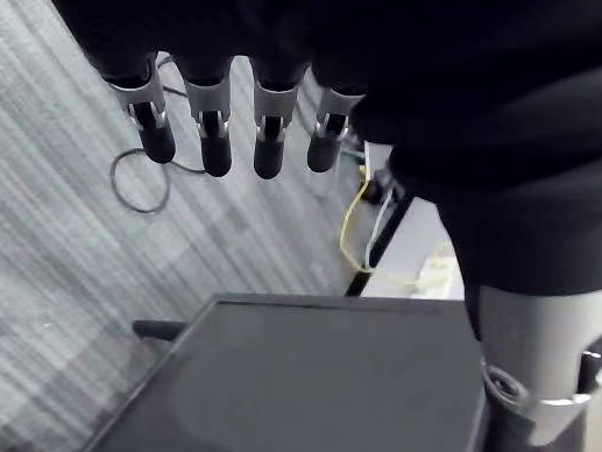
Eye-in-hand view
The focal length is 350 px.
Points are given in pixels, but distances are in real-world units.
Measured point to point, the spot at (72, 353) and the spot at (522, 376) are 65.2 cm apart.
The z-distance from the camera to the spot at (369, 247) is 112.2 cm.
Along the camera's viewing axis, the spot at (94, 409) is 56.7 cm out.
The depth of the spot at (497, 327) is 6.6 cm.
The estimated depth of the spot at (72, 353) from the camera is 54.8 cm.
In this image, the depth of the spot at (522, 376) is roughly 6.8 cm.
